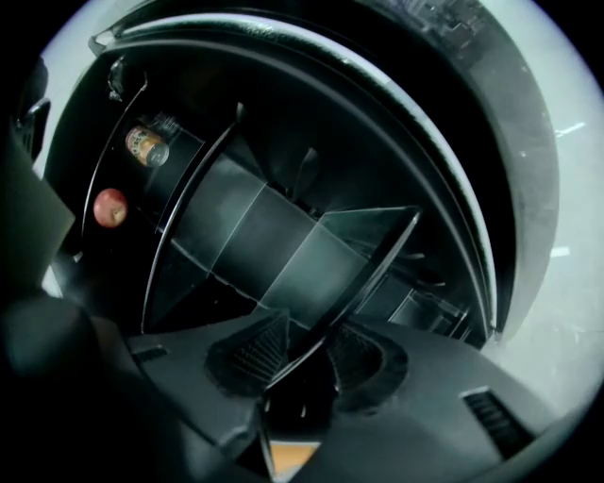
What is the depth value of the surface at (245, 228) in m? Roughly 0.31 meters
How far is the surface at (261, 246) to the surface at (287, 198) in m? Roughly 0.13 meters
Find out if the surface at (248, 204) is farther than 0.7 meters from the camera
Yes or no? No
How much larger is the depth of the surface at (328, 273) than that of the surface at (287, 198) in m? Roughly 0.05 meters
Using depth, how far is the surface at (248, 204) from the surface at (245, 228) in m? Roughly 0.06 meters
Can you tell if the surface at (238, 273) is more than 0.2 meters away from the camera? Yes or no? Yes
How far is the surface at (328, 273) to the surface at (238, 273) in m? Roughly 0.23 meters
